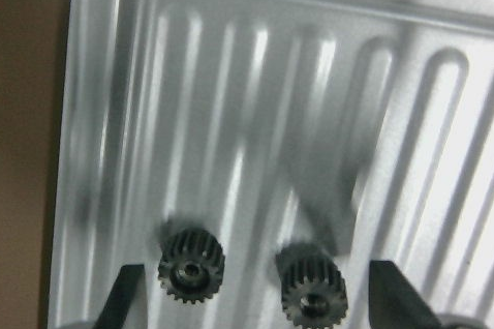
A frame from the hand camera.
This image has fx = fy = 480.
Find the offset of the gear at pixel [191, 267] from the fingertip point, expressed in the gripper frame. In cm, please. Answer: Left 2.1 cm; up 0.6 cm; back 0.1 cm.
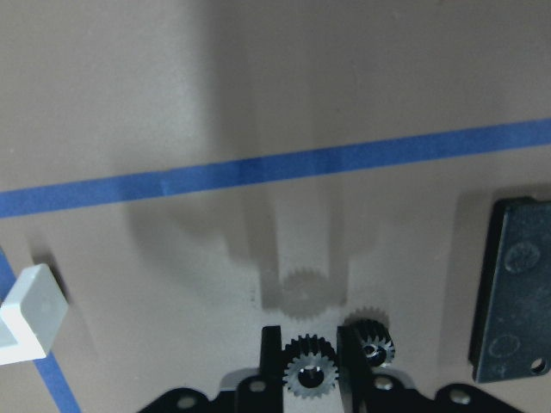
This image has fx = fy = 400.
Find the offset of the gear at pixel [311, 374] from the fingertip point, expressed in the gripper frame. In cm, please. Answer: Right 0.1 cm; down 0.9 cm; back 0.3 cm.
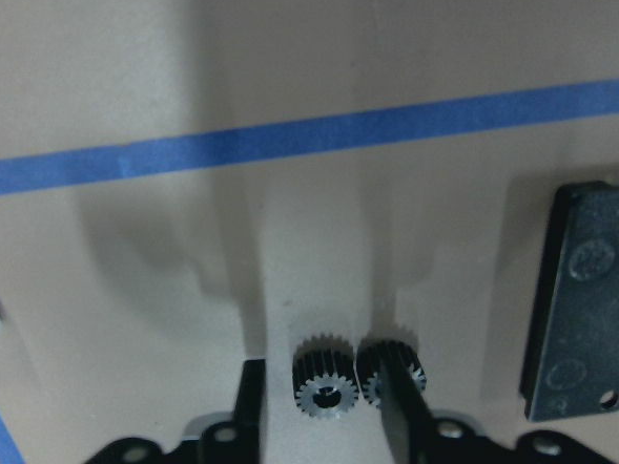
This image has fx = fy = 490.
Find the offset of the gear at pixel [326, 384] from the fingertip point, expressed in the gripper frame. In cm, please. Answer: Right 0.1 cm; up 0.3 cm; back 0.3 cm.
